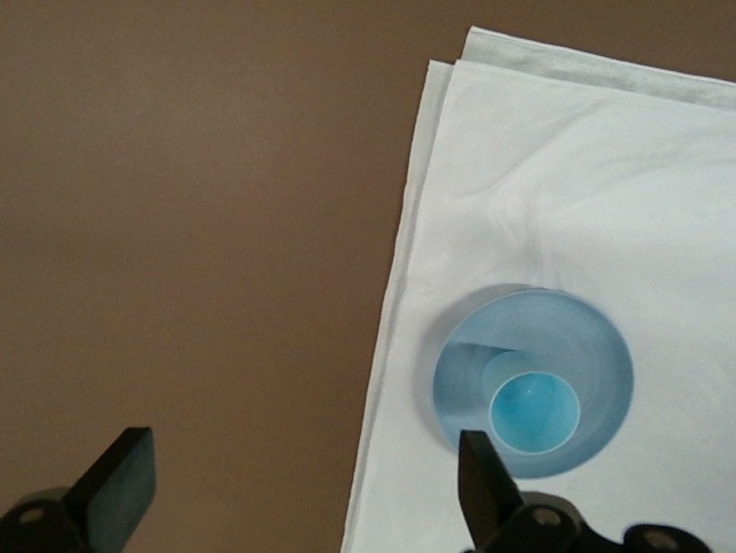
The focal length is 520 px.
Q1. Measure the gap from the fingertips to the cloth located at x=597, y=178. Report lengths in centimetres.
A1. About 44.1 cm

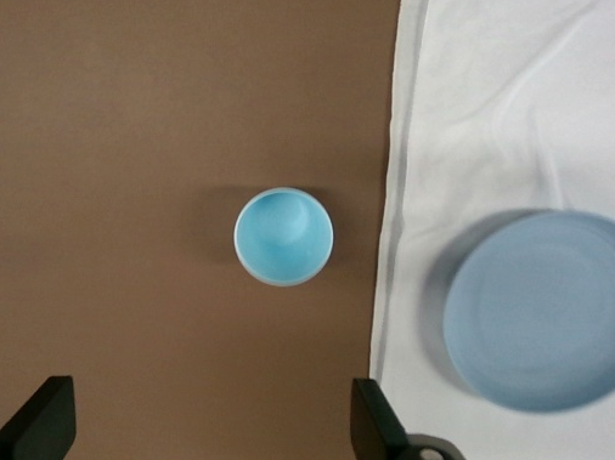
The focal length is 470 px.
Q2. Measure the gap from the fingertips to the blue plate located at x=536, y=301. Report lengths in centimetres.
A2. About 40.0 cm

